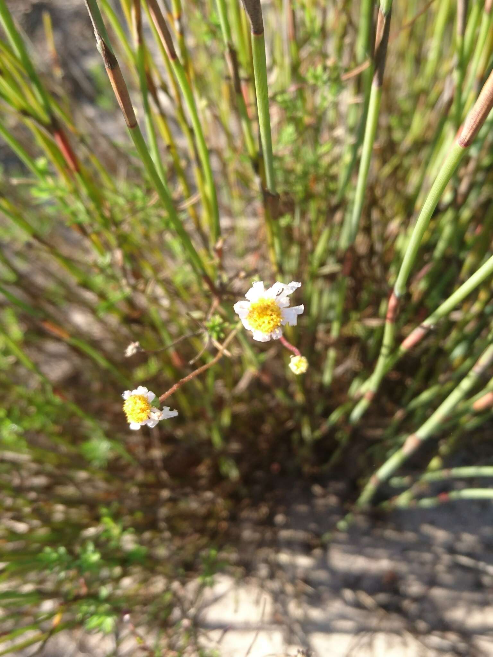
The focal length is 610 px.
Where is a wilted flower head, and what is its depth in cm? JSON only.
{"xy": [268, 310], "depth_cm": 15.2}
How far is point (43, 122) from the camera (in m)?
0.185
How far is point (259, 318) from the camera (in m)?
0.152
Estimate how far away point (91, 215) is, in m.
0.206
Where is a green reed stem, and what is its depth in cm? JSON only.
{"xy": [263, 106], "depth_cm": 14.1}
